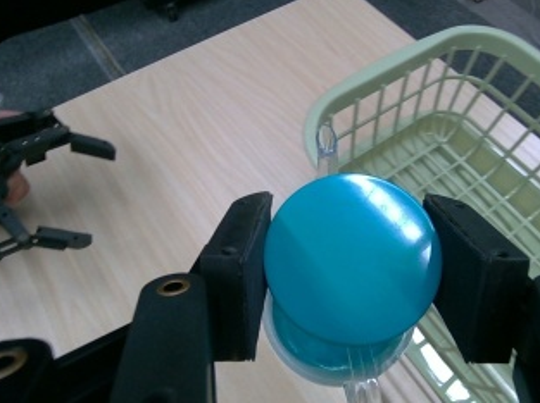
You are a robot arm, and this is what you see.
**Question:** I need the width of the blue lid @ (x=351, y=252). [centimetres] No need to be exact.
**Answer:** 4 cm

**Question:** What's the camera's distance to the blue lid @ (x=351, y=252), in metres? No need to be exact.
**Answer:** 0.08 m

